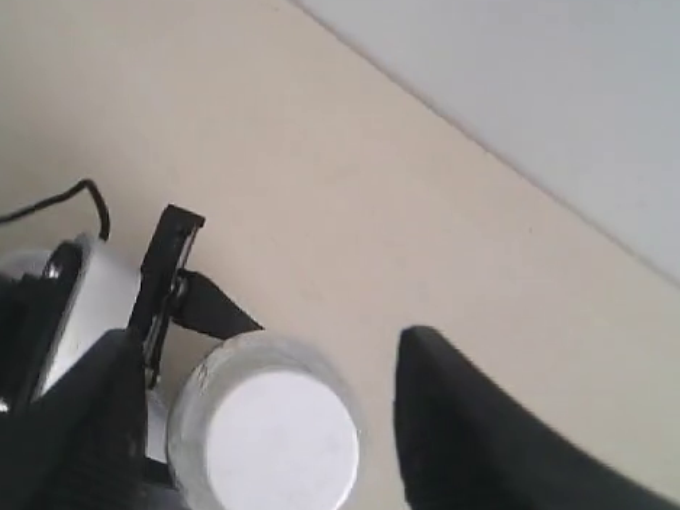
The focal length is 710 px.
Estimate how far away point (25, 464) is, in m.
0.077
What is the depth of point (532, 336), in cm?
41.2
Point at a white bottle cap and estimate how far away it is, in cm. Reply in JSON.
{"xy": [282, 435], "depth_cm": 16.2}
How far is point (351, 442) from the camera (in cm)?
16.0
